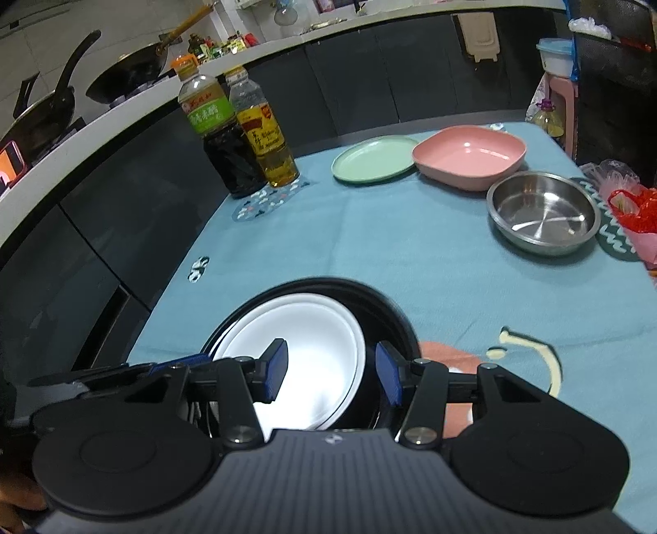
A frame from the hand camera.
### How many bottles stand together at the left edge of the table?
There are two bottles standing there.

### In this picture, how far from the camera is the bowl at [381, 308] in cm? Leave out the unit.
17.8

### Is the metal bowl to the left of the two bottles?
No, it's to their right.

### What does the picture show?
A gripper reaches over a kitchen table with a light blue cloth, holding dishes and bottles, with pans on a curved counter behind.

